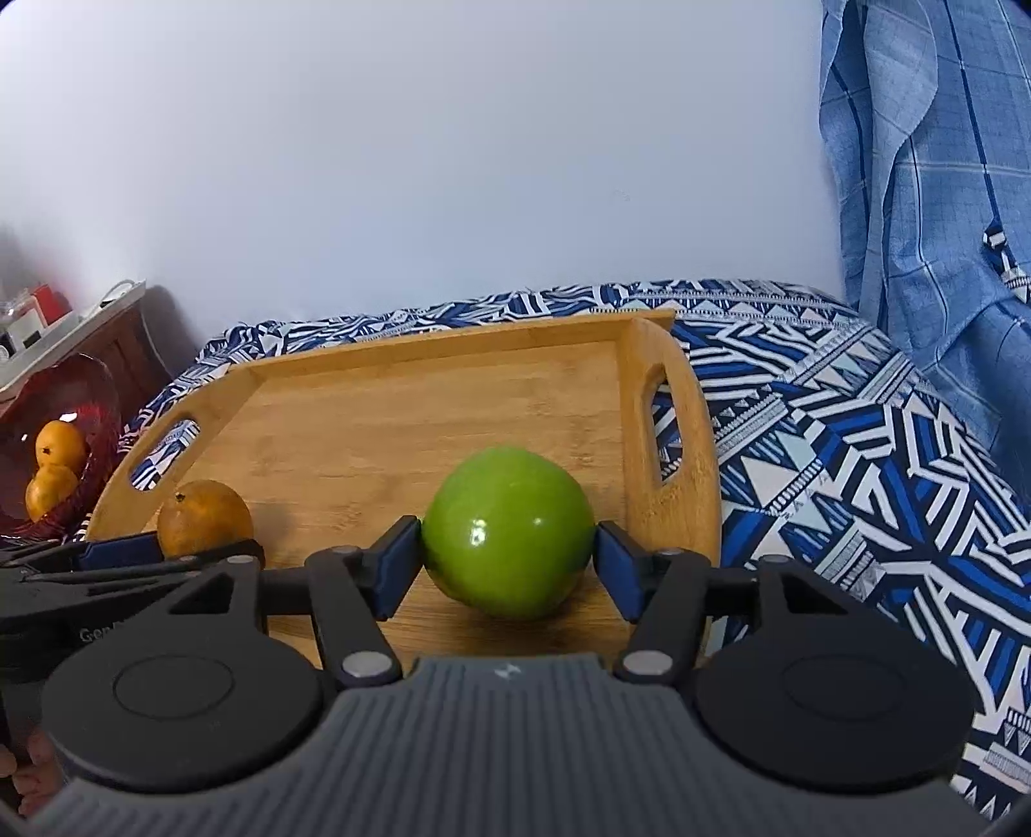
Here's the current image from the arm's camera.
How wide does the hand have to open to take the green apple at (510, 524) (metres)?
0.044 metres
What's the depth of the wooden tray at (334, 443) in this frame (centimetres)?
28.5 centimetres
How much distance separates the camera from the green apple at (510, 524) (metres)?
0.115 metres
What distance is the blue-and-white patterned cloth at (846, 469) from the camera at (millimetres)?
205 millimetres
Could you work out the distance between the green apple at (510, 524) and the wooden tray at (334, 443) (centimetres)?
20.2 centimetres
